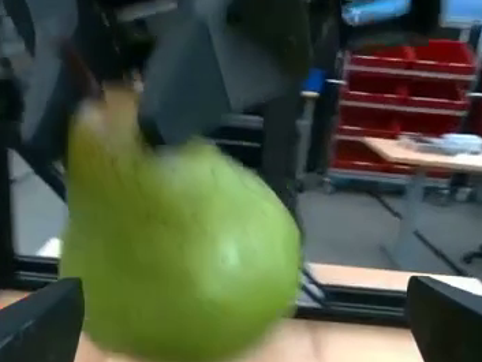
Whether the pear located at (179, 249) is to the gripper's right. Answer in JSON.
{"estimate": false}

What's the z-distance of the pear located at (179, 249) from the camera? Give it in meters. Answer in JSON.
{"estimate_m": 0.109}

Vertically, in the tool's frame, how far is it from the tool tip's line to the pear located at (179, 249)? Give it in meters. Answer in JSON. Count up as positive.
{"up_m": 0.010}

